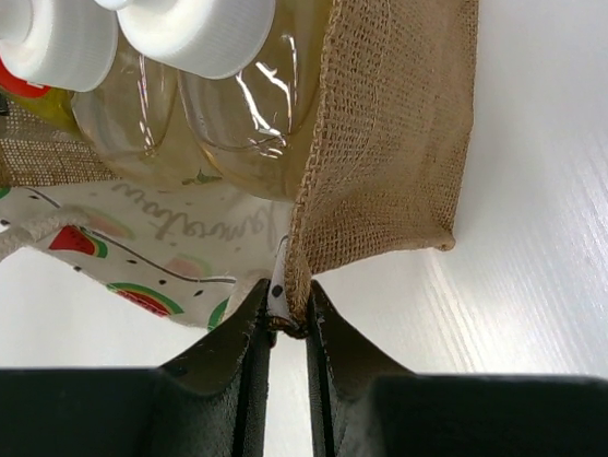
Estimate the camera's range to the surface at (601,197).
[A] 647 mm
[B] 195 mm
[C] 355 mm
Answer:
B
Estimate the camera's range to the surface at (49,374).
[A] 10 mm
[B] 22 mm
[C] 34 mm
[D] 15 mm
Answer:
C
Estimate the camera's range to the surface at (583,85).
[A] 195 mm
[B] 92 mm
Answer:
A
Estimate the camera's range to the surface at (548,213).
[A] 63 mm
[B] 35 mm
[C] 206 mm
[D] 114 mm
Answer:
C
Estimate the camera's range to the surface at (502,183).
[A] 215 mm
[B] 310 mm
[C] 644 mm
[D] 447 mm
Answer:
A
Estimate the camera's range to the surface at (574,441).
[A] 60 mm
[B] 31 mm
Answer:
B
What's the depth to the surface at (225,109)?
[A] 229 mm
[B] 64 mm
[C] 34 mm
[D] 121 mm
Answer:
D
